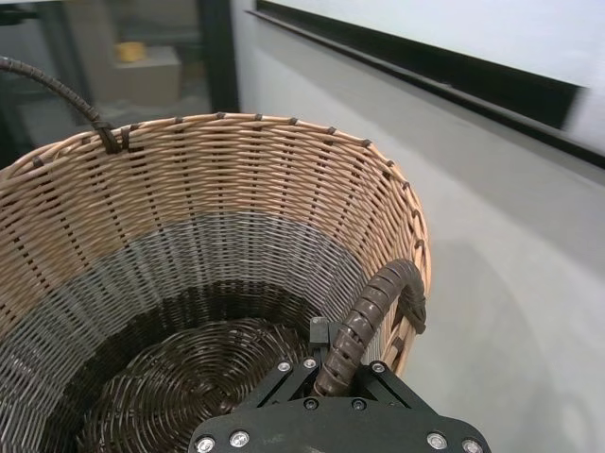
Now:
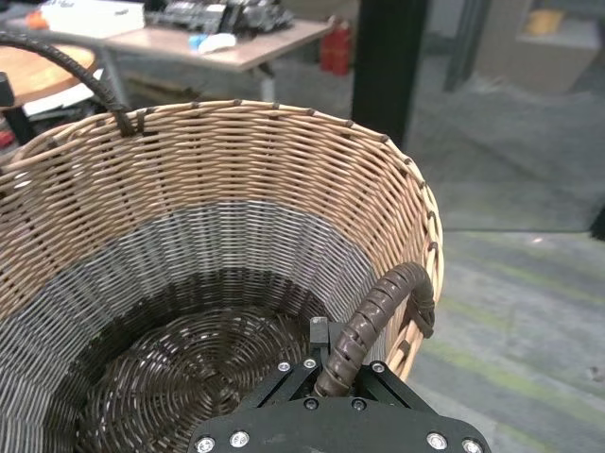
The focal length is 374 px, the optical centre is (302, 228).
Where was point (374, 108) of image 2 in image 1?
hidden
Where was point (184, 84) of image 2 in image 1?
hidden
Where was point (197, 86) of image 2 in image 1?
hidden
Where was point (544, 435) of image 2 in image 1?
out of view
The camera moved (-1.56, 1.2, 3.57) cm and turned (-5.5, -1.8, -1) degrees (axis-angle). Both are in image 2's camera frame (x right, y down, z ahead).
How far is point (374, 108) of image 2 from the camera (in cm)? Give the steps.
Match in image 1: hidden, so can't triangulate
Depth ≈ 177.4 cm
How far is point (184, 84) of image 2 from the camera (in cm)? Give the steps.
Match in image 1: hidden, so can't triangulate
Depth ≈ 271.8 cm
